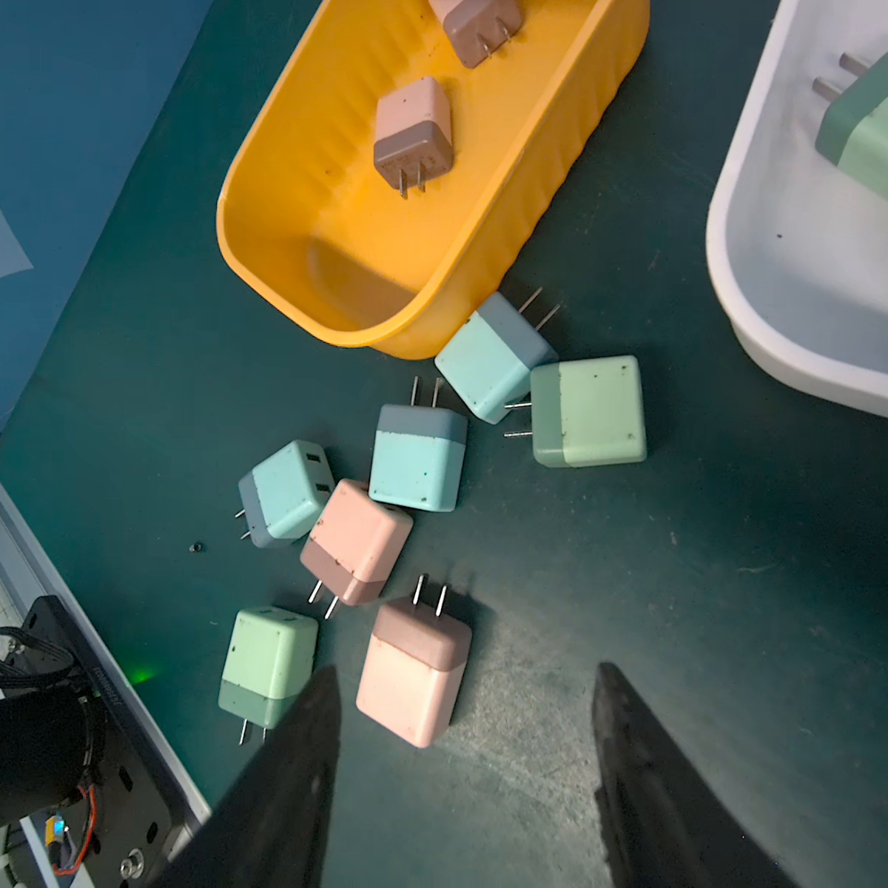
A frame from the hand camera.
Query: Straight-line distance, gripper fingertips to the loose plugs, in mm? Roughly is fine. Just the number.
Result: 150
